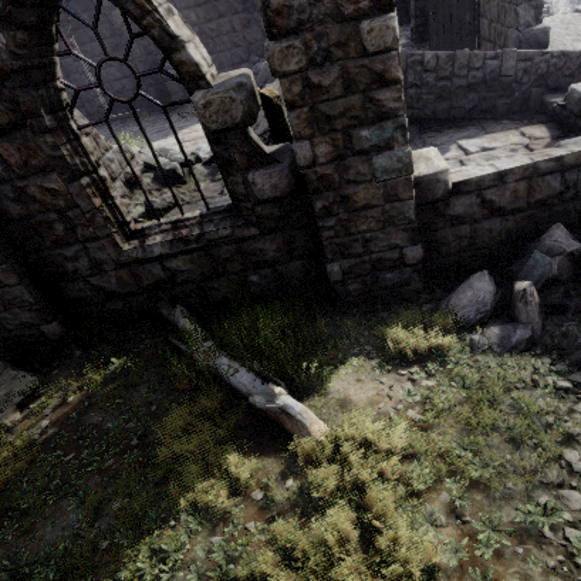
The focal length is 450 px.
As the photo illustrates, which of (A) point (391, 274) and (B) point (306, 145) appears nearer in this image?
(B) point (306, 145)

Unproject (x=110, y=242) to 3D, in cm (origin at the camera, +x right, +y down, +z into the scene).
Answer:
(-240, -59, 676)

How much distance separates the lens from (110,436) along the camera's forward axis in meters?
5.47

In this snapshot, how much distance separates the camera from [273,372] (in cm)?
531

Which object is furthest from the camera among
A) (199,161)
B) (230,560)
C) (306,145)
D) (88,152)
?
(199,161)

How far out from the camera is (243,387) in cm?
534

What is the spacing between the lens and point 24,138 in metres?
6.01

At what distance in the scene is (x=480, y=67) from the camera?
10.2 metres

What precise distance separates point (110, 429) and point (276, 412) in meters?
2.13

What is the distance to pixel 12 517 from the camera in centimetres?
495

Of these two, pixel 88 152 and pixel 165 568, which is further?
pixel 88 152

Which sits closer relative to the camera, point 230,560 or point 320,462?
point 230,560

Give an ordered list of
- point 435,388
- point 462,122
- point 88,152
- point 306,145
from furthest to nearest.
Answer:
point 462,122 → point 88,152 → point 306,145 → point 435,388

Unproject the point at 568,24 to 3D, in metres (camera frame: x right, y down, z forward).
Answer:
(10.91, -10.19, 18.03)

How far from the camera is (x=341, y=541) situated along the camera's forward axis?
3550 millimetres

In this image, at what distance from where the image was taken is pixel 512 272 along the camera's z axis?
6.27 m

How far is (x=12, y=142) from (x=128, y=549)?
4.77m

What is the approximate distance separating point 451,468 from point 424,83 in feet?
30.1

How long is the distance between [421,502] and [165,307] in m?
4.74

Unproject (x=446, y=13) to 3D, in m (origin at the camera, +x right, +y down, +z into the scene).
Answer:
(4.85, -8.24, 14.60)

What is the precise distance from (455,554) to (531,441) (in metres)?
1.52

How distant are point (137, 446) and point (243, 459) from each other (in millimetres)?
1261

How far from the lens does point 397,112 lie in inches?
213
